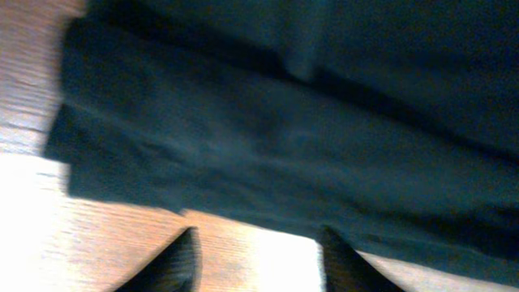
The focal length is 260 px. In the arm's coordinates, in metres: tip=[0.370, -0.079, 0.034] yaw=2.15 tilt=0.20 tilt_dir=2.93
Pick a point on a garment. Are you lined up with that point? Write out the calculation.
Garment: at (204, 128)
Spot straight below the gripper: (247, 190)
Gap right in the image ≈ -0.019 m
Gap up in the image ≈ 0.033 m
Image right, in the arm's axes = (cos(yaw), sin(yaw)) = (cos(2.15), sin(2.15)) = (-0.547, 0.837)
Image up, in the arm's axes = (-sin(yaw), cos(yaw)) = (-0.837, -0.547)
Move = gap right × image right + gap up × image up = -0.019 × (-0.547, 0.837) + 0.033 × (-0.837, -0.547) = (-0.017, -0.034) m
Target = tip + move = (0.370, -0.079) + (-0.017, -0.034) = (0.353, -0.113) m
Distance to move = √((-0.017)² + (-0.034)²) = 0.038 m
Lined up (within 0.02 m)? 0.038 ≥ 0.02, so no
